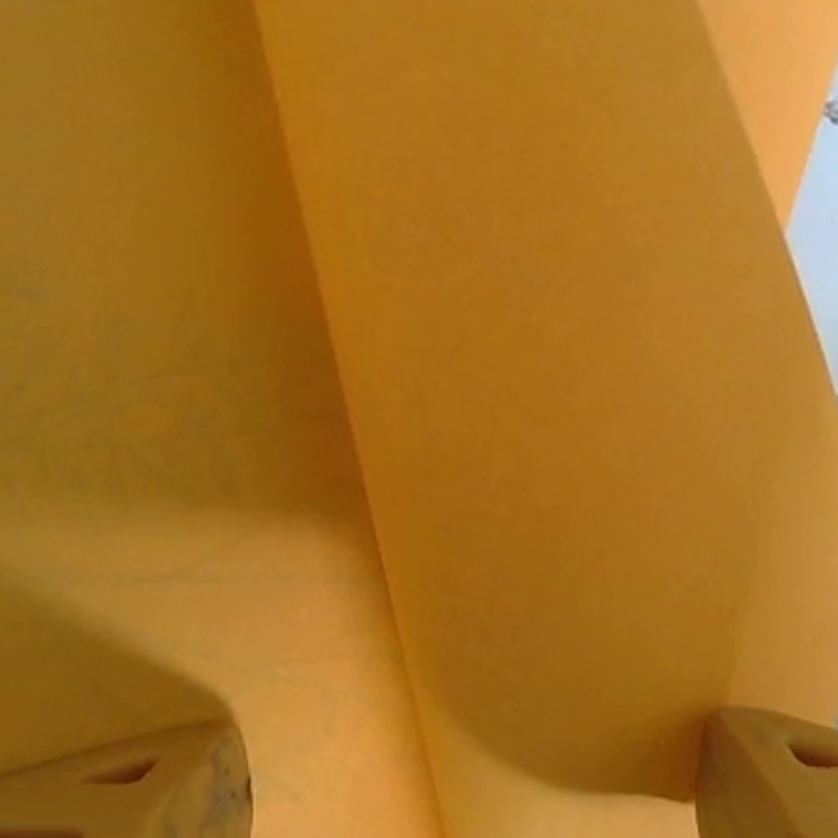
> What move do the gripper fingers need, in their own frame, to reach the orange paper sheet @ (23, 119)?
left 2.9 cm / up 6.1 cm / back 0.5 cm
